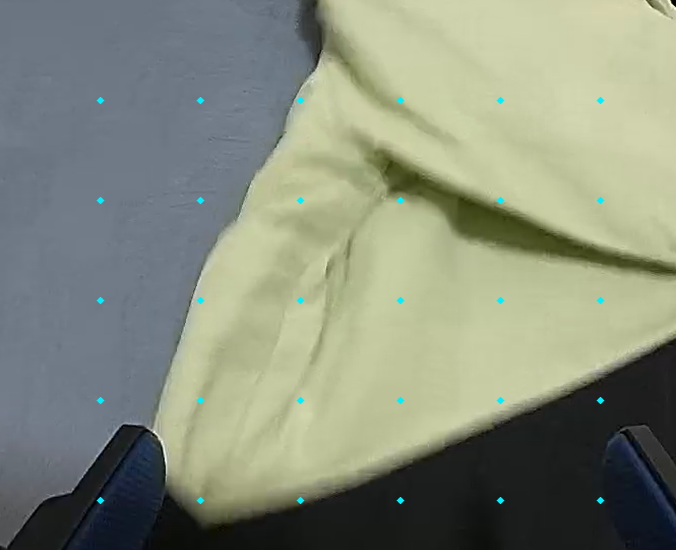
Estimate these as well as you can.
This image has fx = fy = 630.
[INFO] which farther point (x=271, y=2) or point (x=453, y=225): point (x=271, y=2)
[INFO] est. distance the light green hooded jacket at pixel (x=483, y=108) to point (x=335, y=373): 124 millimetres
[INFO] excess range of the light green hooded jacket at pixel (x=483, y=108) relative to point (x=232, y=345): 63 millimetres
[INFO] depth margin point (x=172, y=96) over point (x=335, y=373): 50 millimetres
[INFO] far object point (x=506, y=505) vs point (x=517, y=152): point (x=517, y=152)
